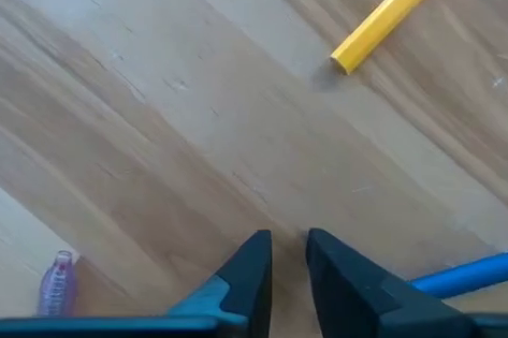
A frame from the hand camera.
**Question:** Give the end-effector-frame move to the purple crayon, all three parts.
**Answer:** Left: 74 millimeters, down: 10 millimeters and back: 7 millimeters

**Question:** Does the blue stick lie closer than 30 millimeters to the tips of the claw? (Y/N)
**Answer:** N

**Question:** How far past the fingertips, in the pointing direction, is the yellow pencil?
**Answer:** 7 millimeters

